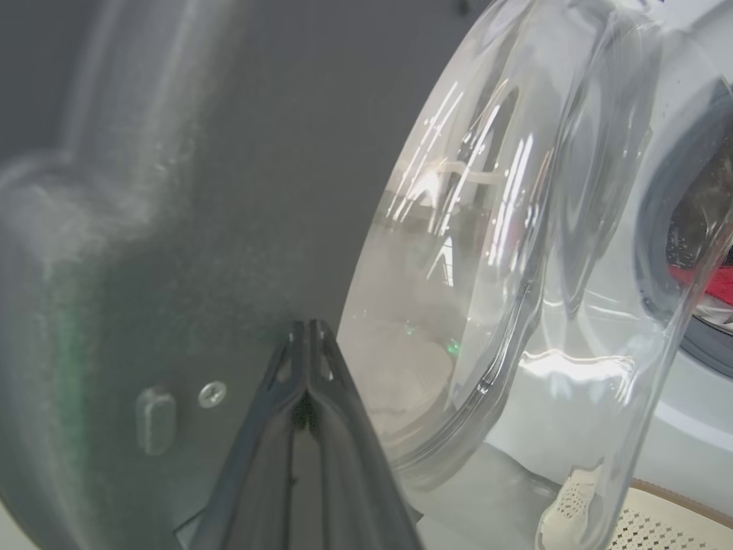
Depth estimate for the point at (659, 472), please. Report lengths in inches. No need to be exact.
20 in
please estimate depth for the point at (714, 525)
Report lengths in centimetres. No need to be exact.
48 cm
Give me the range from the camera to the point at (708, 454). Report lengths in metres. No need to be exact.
0.47 m
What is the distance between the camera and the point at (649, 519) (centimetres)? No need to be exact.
50 cm
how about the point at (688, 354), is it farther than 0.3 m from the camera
Yes
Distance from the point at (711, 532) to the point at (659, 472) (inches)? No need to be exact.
3 in
